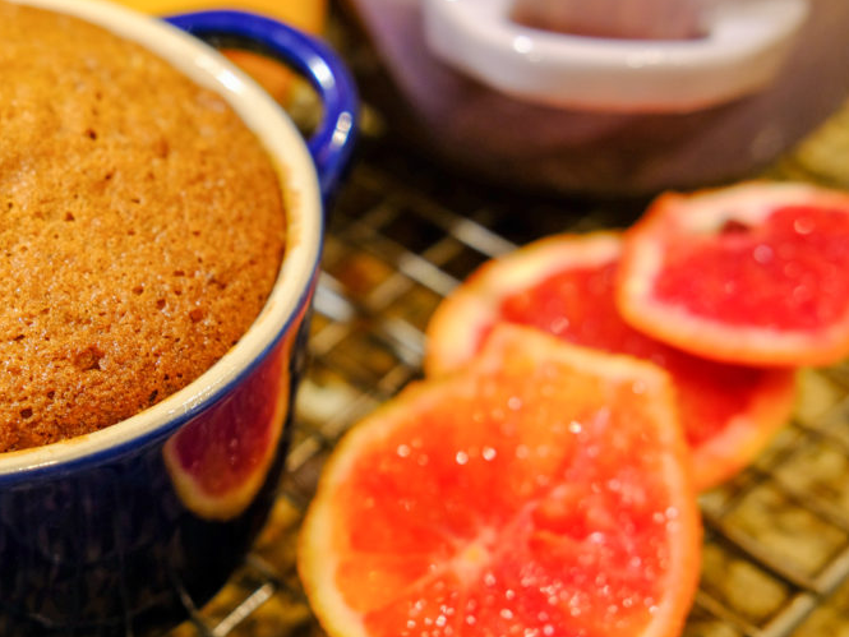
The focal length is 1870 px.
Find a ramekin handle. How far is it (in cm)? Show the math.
Position in the image: (605, 60)
Endpoints: (425, 33), (780, 63)
Size in pixels = sqrt((780 - 425)^2 + (63 - 33)^2) = 356 px
Actual size: about 5.6 cm
Depth = focal length * actual size / size in pixels = 1870 * 5.6 / 356 = 29.4 cm
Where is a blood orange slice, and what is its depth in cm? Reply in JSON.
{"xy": [510, 536], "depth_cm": 27.0}
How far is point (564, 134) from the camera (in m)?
0.316
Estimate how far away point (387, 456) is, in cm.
27.9
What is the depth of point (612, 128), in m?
0.312
